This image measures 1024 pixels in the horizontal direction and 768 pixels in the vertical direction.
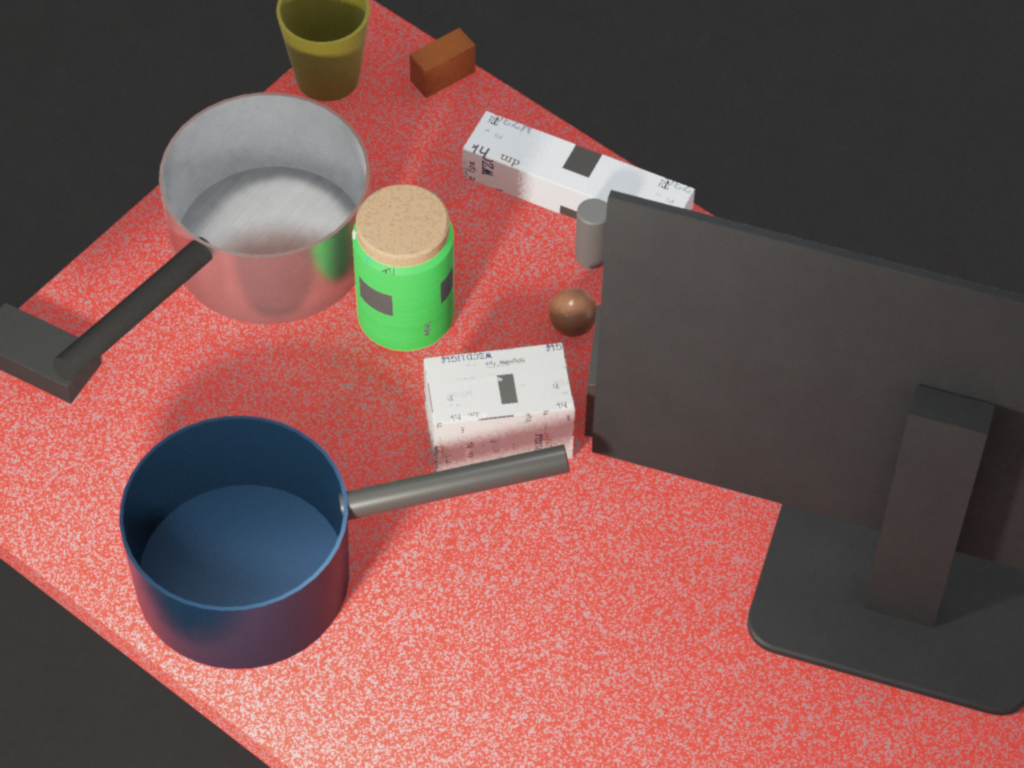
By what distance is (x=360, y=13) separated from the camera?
2.365 meters

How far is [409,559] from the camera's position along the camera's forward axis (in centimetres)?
214.1

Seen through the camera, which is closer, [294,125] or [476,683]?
[476,683]

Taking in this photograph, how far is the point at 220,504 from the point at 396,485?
6.96 inches

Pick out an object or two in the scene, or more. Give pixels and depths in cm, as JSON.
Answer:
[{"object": "pot", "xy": [264, 533], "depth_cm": 214.8}, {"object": "jar", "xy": [404, 267], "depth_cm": 215.7}]

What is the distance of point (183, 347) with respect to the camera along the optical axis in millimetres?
2251

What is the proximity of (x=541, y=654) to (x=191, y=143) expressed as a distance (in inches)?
20.77

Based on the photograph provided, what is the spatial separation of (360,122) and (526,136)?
0.155 meters

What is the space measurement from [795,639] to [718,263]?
1.208 feet

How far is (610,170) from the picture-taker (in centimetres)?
230.8

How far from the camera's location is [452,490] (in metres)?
2.055

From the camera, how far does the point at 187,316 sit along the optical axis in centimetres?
226.8

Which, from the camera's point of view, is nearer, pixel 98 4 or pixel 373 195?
pixel 373 195

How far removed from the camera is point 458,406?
213.4 centimetres

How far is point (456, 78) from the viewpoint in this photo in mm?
2407

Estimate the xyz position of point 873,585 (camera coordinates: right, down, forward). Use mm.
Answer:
(272, 152, 2078)

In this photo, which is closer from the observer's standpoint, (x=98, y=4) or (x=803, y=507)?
(x=803, y=507)

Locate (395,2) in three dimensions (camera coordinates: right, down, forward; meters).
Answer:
(-0.148, -0.483, 3.499)
